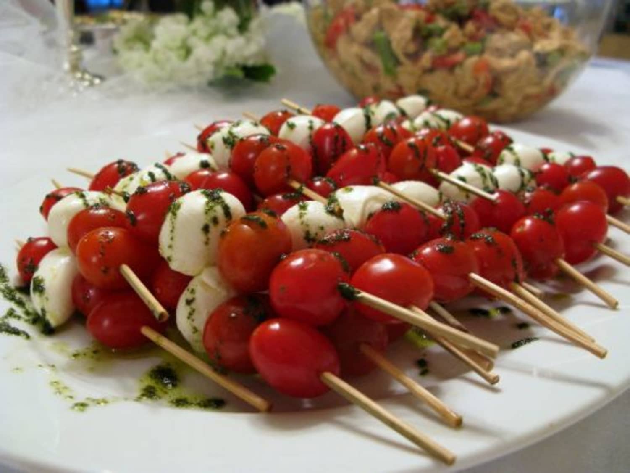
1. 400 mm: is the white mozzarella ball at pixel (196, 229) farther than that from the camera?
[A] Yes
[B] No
[B]
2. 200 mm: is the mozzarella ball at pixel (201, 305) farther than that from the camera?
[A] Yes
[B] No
[A]
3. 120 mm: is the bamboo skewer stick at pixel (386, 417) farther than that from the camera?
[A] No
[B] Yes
[B]
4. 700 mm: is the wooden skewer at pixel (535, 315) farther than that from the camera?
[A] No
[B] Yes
[A]
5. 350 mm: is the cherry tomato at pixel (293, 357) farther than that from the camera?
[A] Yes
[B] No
[B]
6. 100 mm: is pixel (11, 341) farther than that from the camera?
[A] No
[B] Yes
[B]
